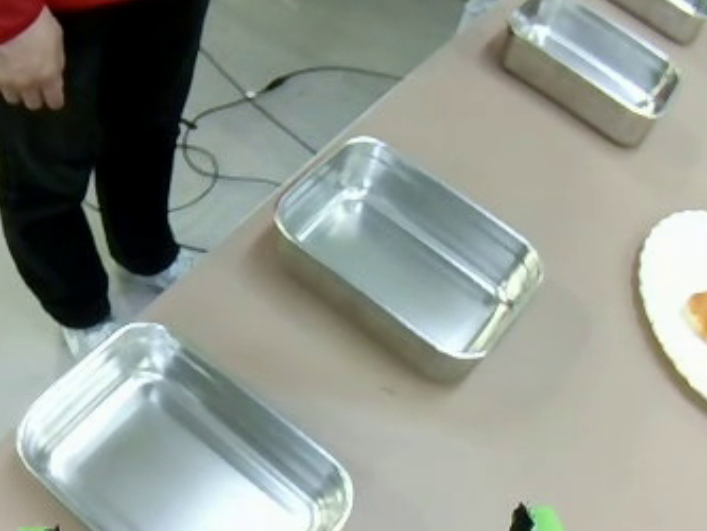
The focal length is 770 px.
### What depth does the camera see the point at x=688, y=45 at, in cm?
That's 91.8 centimetres.

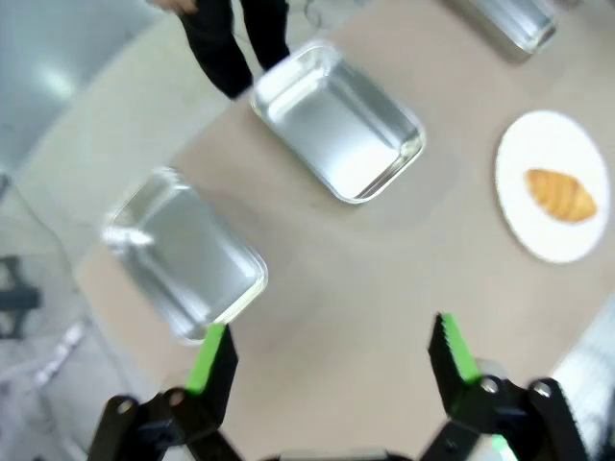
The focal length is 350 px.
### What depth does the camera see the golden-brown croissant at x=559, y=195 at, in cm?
That's 38.5 centimetres.

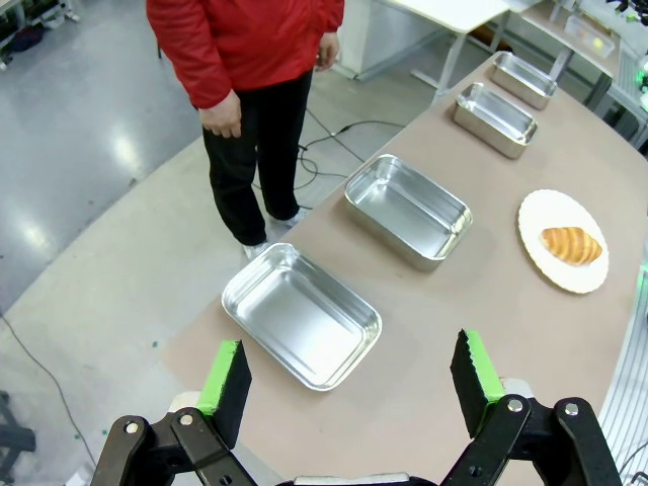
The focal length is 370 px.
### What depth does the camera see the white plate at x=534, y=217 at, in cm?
That's 61.0 centimetres.

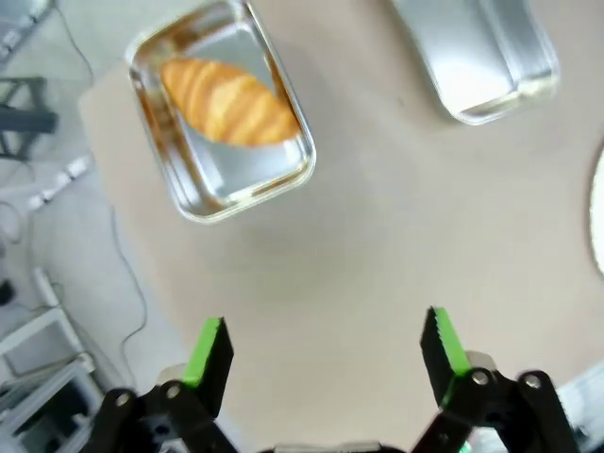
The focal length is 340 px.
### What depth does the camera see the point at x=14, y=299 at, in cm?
That's 148.3 centimetres.

